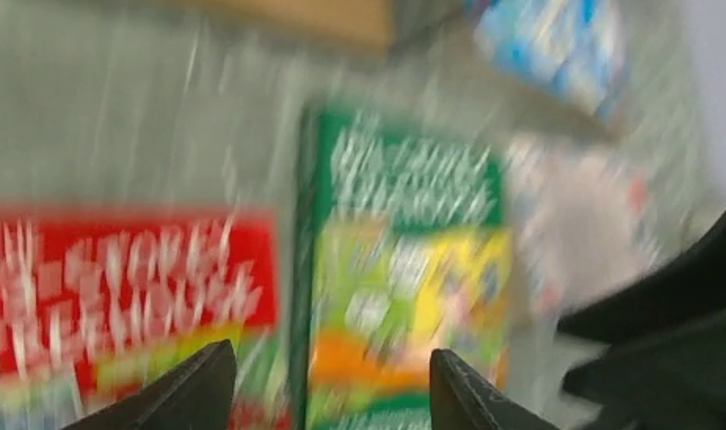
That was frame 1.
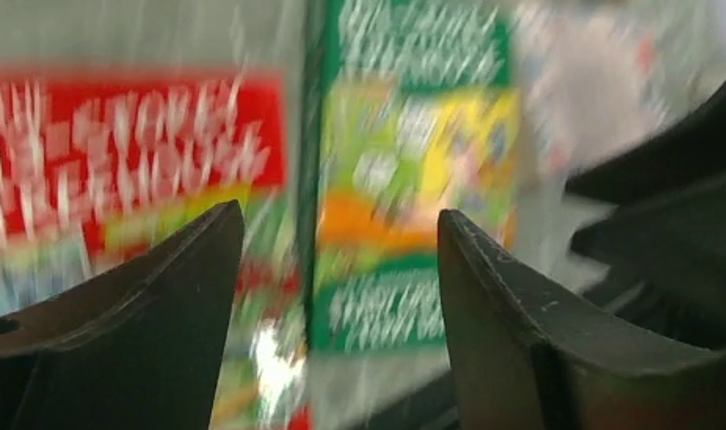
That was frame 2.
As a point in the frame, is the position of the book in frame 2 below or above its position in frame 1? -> above
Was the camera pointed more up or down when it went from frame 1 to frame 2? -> down
